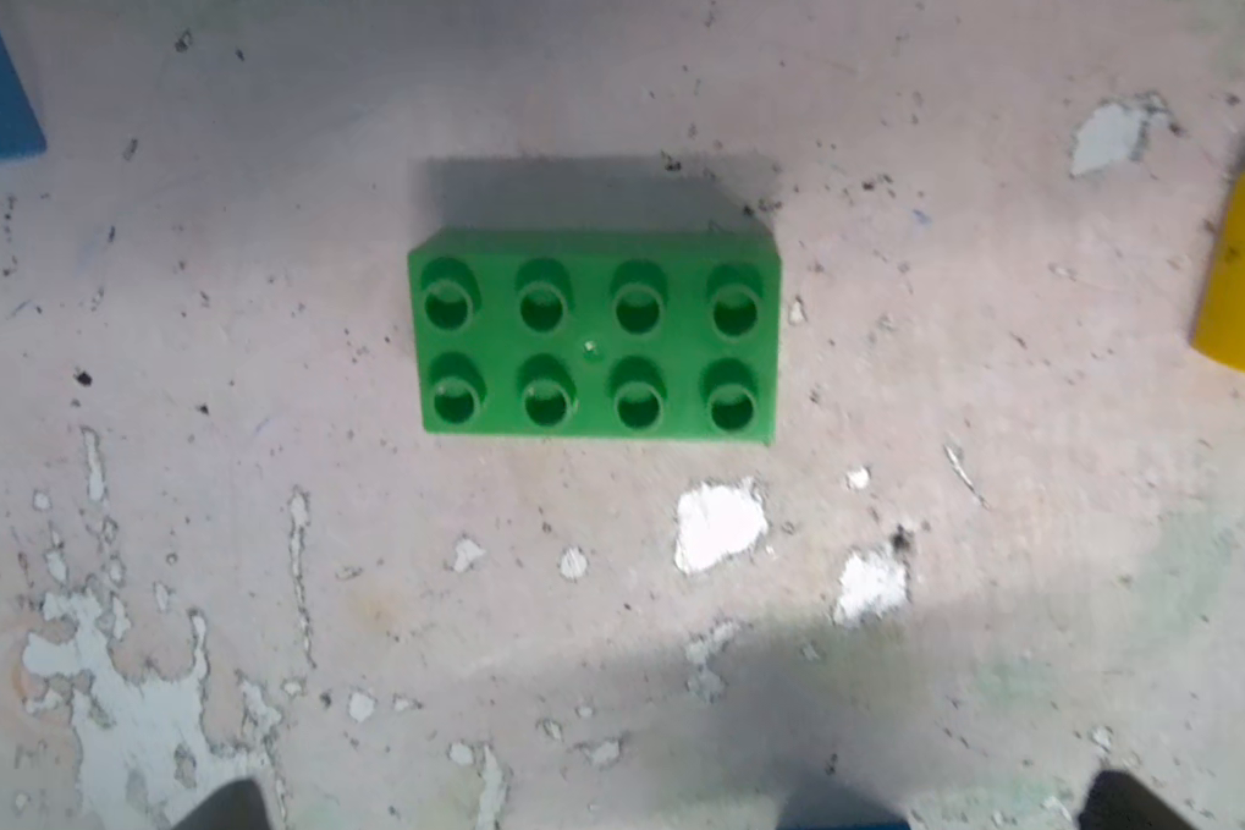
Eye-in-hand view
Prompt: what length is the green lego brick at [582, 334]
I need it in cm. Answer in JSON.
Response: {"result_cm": 6.3}

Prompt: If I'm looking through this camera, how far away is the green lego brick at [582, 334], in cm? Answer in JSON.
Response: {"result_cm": 14.3}

